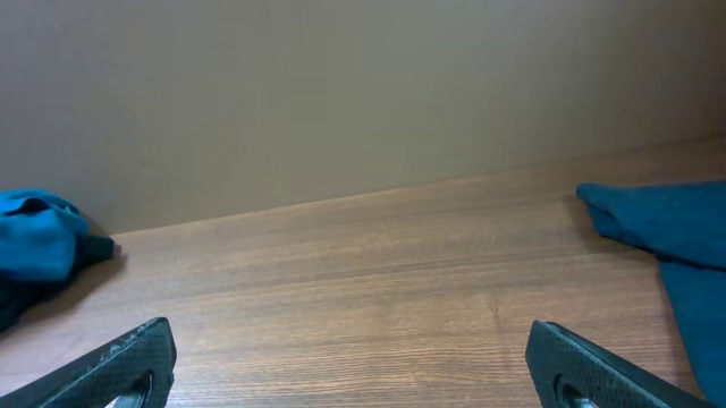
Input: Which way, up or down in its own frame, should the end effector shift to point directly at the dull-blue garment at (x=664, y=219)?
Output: Move the gripper down.
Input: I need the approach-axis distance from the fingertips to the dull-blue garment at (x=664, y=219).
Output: Around 23.3 centimeters forward.
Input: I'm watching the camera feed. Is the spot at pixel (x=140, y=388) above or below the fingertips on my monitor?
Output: The spot at pixel (x=140, y=388) appears below the fingertips in the photo.
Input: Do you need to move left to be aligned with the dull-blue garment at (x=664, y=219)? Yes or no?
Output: No
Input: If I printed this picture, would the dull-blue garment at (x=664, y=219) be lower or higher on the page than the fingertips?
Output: In the picture, the dull-blue garment at (x=664, y=219) appears higher than the fingertips.
